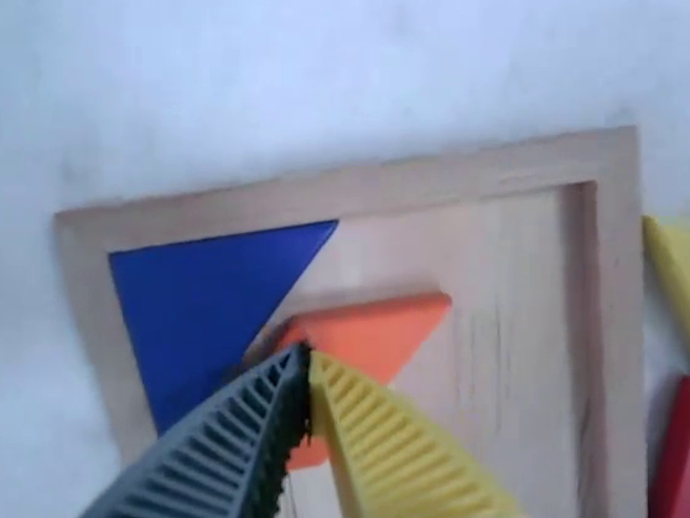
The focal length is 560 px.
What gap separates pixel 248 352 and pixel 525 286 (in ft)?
0.21

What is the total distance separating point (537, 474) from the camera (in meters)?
0.14

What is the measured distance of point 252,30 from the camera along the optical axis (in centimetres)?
11.2

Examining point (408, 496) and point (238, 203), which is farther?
point (238, 203)

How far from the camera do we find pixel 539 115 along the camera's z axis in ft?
0.39

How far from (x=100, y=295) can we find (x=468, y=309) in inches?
3.17

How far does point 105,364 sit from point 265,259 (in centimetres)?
4.2

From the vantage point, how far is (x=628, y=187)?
4.62 inches

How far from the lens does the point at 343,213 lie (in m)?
0.12

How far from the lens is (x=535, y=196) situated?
0.402 feet

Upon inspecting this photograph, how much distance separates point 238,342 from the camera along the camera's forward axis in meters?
0.12

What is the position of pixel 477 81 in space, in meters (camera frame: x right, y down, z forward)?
(0.027, -0.037, 0.117)

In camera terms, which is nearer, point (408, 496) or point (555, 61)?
point (408, 496)

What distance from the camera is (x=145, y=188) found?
4.67 inches

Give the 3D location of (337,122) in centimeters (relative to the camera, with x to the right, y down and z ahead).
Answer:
(-0.2, -2.9, 11.7)

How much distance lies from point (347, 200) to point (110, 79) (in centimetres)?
5.3

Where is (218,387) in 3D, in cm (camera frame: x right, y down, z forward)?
(-2.8, 2.9, 12.5)

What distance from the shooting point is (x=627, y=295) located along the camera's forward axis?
123 mm

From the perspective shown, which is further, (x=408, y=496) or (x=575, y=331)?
(x=575, y=331)

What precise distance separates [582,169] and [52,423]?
0.13 meters

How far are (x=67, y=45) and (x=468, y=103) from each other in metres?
0.08
